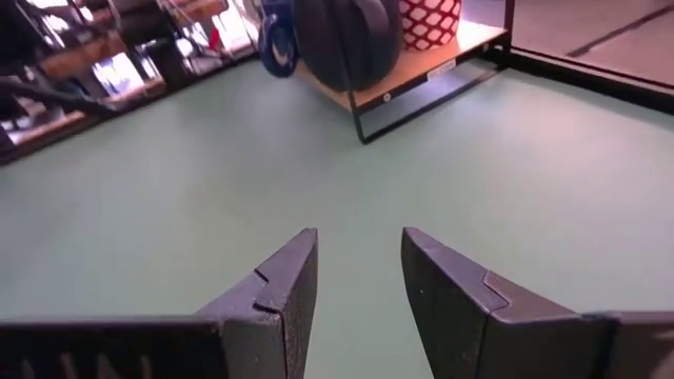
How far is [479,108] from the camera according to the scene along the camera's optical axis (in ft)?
1.124

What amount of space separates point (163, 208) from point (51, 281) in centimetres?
12.0

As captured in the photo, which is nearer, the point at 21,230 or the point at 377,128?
the point at 377,128

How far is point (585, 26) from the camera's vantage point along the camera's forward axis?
1628 millimetres

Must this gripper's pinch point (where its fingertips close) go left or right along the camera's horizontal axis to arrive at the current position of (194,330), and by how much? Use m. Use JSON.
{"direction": "left", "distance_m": 0.025}

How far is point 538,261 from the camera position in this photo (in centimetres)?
21.1

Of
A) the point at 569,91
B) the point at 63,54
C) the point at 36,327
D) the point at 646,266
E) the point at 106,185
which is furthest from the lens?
the point at 63,54

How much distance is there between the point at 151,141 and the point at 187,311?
1.131ft

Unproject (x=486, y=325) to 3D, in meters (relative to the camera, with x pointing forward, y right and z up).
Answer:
(0.061, 0.027, -0.024)

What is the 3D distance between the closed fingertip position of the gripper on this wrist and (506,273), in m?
0.143

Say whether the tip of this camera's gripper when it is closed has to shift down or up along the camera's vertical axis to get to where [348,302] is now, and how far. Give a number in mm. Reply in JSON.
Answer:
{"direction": "down", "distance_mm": 56}

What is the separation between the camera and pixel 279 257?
8.3 centimetres

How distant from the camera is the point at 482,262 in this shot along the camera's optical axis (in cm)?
22.1

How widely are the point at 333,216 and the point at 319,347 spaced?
11.0 cm

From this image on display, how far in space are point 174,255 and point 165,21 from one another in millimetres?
451

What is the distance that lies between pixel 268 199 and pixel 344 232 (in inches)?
3.78

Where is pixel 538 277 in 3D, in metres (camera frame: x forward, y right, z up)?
(0.204, 0.121, -0.052)

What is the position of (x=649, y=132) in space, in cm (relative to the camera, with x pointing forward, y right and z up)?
(26.2, 24.1, 4.5)

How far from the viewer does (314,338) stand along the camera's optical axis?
215 millimetres

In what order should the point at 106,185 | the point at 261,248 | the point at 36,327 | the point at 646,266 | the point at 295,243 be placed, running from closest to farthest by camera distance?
the point at 36,327
the point at 295,243
the point at 646,266
the point at 261,248
the point at 106,185

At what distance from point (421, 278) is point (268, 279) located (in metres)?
0.041

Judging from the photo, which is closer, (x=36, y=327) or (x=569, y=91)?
(x=36, y=327)

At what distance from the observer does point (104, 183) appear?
0.451 meters

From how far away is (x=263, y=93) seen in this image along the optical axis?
527 millimetres

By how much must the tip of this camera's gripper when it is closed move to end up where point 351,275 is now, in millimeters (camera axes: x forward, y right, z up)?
(133, 0, -41)

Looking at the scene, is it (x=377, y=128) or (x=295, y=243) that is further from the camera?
(x=377, y=128)

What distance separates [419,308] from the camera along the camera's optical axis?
0.091 metres
